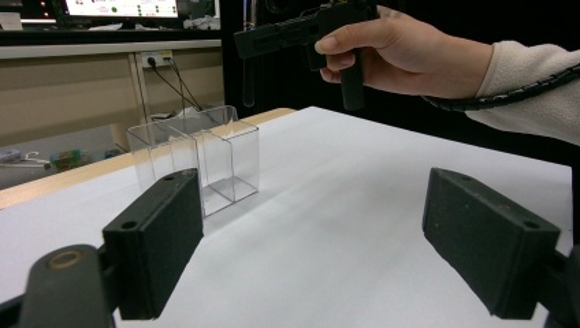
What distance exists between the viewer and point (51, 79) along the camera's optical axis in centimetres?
137.9

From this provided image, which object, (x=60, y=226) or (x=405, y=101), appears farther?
(x=405, y=101)

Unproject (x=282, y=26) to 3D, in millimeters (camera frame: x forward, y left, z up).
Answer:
(279, 7, 129)

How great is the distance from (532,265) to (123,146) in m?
2.213

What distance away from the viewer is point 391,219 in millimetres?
345

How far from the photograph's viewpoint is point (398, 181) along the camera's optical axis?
0.427 metres

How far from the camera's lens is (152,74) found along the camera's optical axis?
5.433ft

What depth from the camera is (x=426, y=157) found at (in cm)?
50.0

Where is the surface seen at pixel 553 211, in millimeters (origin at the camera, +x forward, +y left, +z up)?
(368, -329, -59)

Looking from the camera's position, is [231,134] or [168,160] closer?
[168,160]

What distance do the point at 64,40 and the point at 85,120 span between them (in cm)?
40.4

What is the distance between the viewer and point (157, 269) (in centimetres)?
7.2

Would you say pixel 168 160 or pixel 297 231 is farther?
pixel 297 231

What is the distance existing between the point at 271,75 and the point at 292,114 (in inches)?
38.12

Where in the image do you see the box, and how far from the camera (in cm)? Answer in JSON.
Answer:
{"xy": [197, 146], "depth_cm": 29.0}

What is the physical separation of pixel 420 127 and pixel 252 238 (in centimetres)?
90.6

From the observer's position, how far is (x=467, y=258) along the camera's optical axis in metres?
0.083

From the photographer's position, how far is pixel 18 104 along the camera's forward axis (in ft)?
4.405
